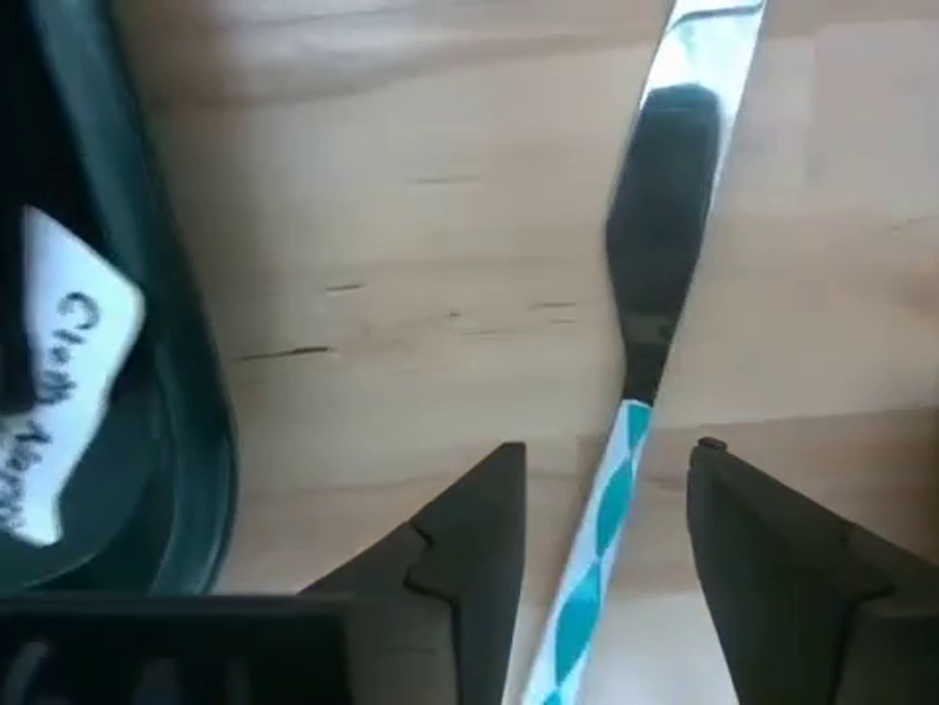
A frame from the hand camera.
Q1. How far left or right of the fingertips is the teal-handled knife at (697, 75)?
A1. right 1.7 cm

Q2. Up-down offset from the TCP line to the teal-handled knife at (697, 75), per the wrist camera?
A2. up 6.3 cm

Q3. the striped blue-and-white handle at (558, 664) less than 5 cm from the end effector fingertips
A3. nope

